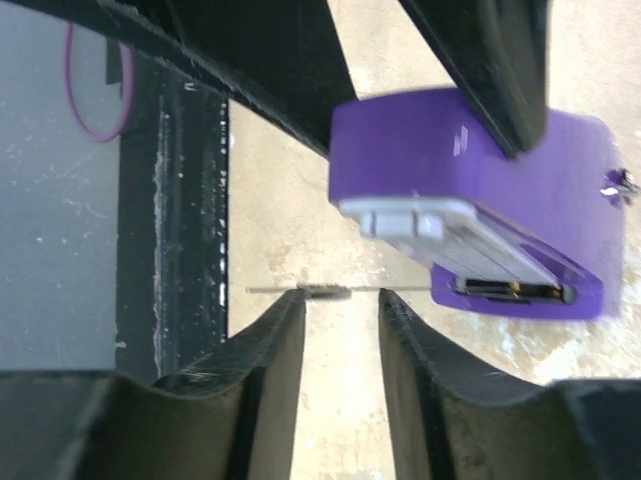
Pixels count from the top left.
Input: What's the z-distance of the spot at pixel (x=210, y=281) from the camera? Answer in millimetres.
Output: Close to 358 millimetres.
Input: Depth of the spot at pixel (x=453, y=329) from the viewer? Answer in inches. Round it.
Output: It's about 11 inches away.
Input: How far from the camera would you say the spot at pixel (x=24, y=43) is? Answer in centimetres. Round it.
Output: Depth: 46 centimetres.
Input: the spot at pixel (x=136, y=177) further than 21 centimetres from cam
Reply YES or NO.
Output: YES.
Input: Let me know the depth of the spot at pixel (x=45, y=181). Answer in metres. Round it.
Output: Estimated at 0.43 metres.
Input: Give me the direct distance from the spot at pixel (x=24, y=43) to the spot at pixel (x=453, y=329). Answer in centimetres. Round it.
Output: Around 50 centimetres, point to point.
